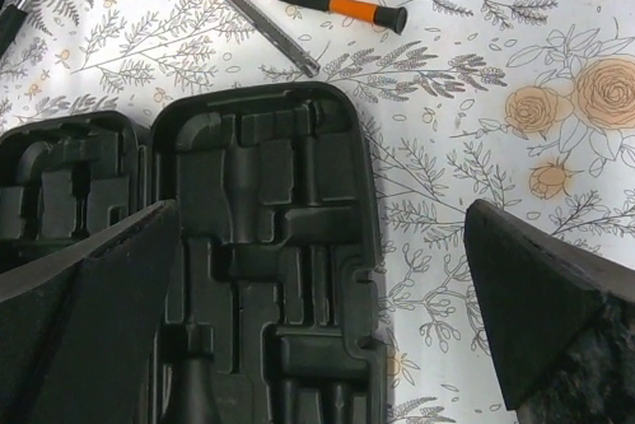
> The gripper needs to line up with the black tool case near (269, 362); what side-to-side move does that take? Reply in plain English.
The TCP must translate sideways to align with the black tool case near (269, 362), by 3 centimetres left.
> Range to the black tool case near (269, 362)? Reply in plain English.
The depth at the black tool case near (269, 362) is 28 centimetres.
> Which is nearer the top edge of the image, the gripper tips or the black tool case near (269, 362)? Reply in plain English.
The gripper tips are closer to the top edge than the black tool case near (269, 362).
